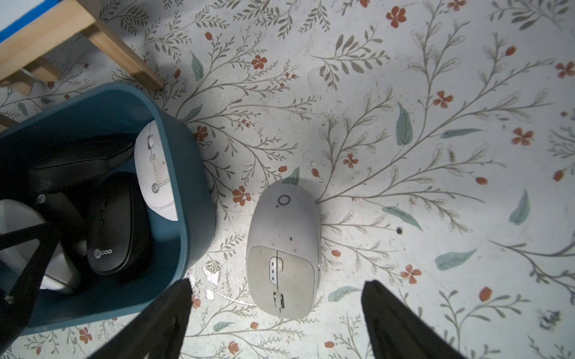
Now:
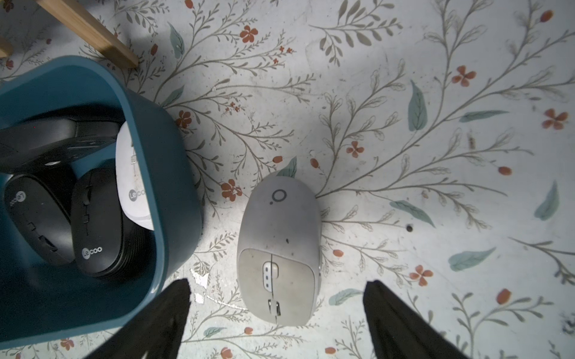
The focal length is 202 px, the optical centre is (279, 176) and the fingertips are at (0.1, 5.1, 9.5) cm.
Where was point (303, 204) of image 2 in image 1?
[305, 207]
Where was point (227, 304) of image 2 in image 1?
[235, 300]
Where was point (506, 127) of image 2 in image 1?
[481, 143]
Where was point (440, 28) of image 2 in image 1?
[422, 60]
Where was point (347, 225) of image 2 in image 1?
[344, 228]
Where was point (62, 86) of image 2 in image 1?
[103, 105]
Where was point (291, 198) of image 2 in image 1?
[294, 202]
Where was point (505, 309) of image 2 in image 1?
[488, 306]
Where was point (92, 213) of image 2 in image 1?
[107, 218]
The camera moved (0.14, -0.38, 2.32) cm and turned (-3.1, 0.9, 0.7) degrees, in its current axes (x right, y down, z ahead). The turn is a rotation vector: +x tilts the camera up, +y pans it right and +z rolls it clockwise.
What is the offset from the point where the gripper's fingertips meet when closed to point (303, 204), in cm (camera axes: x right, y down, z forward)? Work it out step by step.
Same point in image 1: (305, 207)
Lens distortion: small
Corrected for the turn = (305, 207) rotated by (3.1, -0.9, -0.7) degrees = (302, 196)
Disparity in y = 196 - 204 = -8 px, too small to triangulate
Estimated depth: about 14.7 cm
Right of the camera = (x - centre x) * depth / focal length = (303 - 279) * 14.7 / 202 = 1.7 cm
Down from the camera = (y - centre y) * depth / focal length = (204 - 176) * 14.7 / 202 = 2.0 cm
Offset = (right, down, depth) - fingertips = (1.7, 2.0, 14.7) - (0.1, 5.1, 9.5) = (1.6, -3.1, 5.2) cm
Is that point where the fingertips would close? no
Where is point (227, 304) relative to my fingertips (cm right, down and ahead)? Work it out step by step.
Same point in image 1: (235, 300)
Lens distortion: small
Corrected for the turn = (235, 300) rotated by (3.1, -0.9, -0.7) degrees = (234, 286)
Disparity in y = 286 - 304 = -18 px
Pixels from centre = 286 - 176 = 110 px
Depth = (focal length * move down - pixels from centre * move ahead) / disparity = (202 * (-0.38) - 110 * 2.32) / (-18) = (-76.76 - 255.2) / (-18) = -331.96 / (-18) = 18.4 cm
Right of the camera: about -4.8 cm
Down from the camera: about 11.0 cm
Offset = (right, down, depth) - fingertips = (-4.8, 11.0, 18.4) - (0.1, 5.1, 9.5) = (-4.9, 5.9, 8.9) cm
Is that point where the fingertips would close? no
